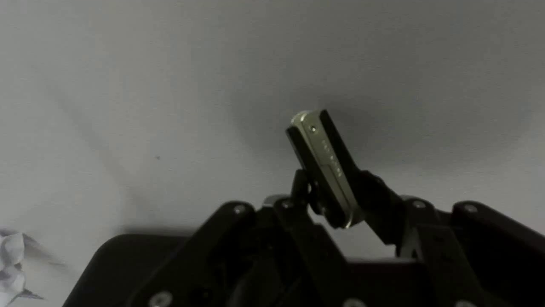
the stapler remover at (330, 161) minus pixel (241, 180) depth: -6.0 cm
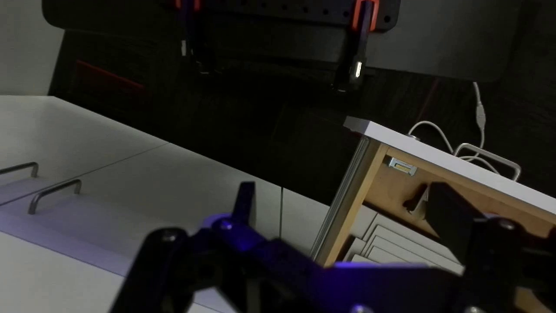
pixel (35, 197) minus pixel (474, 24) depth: 8.4 cm
